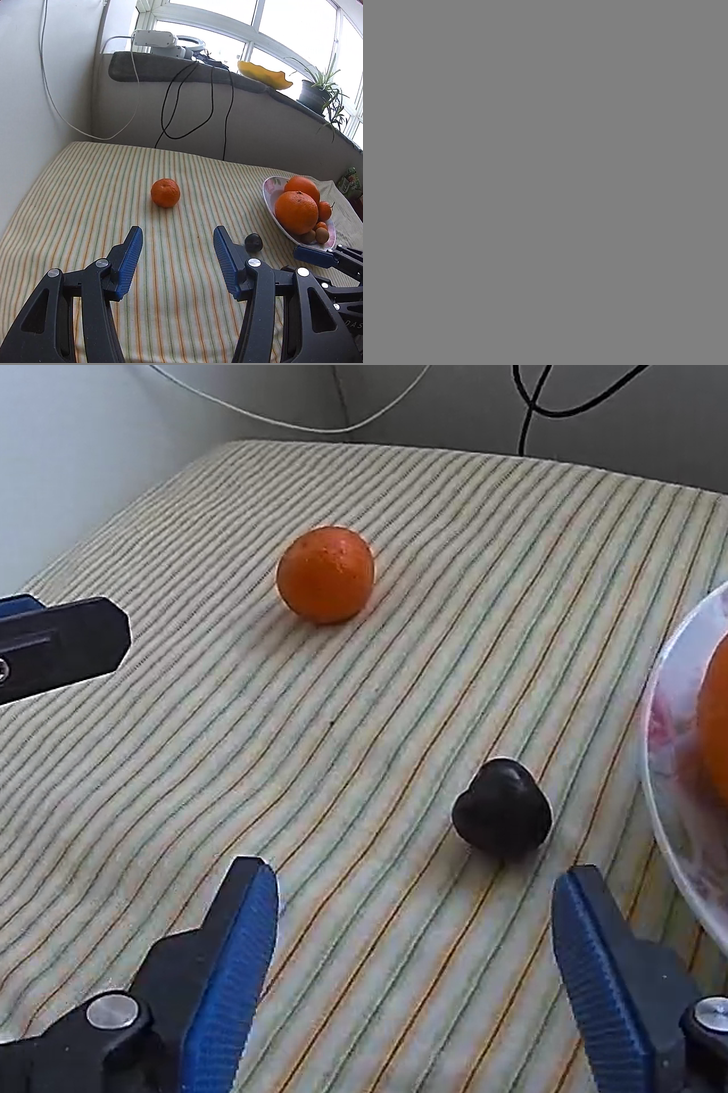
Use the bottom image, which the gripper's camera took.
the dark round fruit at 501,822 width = 2.5 centimeters
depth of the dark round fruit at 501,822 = 17.5 centimeters
